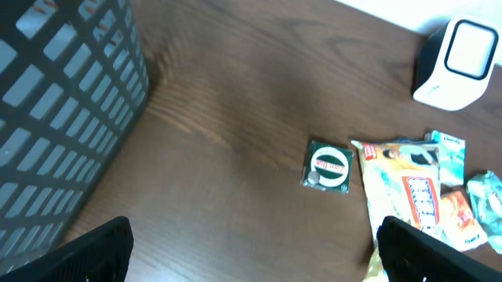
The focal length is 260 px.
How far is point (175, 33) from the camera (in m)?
0.420
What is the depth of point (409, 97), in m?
0.438
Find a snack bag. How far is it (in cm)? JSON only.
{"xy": [464, 234], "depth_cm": 34.7}
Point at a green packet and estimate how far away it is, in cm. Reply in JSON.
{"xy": [328, 159], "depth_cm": 35.9}
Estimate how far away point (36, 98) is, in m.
0.169
